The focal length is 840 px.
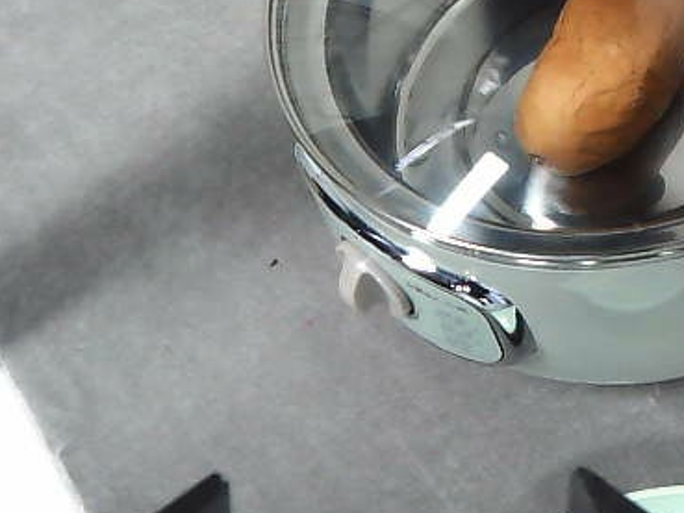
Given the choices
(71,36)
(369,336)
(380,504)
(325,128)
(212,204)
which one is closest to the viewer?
(325,128)

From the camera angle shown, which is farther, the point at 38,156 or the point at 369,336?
the point at 38,156

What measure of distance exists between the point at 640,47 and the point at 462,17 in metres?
0.121

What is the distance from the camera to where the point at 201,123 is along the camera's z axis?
1.668ft

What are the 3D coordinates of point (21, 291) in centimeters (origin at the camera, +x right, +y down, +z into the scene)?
(-18.4, 2.1, 49.6)

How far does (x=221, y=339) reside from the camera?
0.439 m

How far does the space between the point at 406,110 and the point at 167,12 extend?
0.744 ft

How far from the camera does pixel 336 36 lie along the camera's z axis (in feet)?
1.149

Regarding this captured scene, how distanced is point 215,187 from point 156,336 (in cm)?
9.1

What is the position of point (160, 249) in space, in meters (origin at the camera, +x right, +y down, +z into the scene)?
(-0.101, -0.004, 0.478)

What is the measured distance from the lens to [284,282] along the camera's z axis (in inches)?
17.39

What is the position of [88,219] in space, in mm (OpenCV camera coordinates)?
(-148, -21, 504)

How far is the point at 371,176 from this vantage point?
295 millimetres

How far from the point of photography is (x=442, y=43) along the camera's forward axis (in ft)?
1.359

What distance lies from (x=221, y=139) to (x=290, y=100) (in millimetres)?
188

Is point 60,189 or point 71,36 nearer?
point 60,189

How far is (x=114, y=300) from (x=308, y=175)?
0.198 metres

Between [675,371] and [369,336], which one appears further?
[369,336]

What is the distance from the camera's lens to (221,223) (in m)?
0.472

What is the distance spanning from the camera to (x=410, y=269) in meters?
0.291

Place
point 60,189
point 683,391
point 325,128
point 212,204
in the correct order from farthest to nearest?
point 60,189, point 212,204, point 683,391, point 325,128

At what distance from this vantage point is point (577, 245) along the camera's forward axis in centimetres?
25.2

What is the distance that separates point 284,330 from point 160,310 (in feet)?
0.248
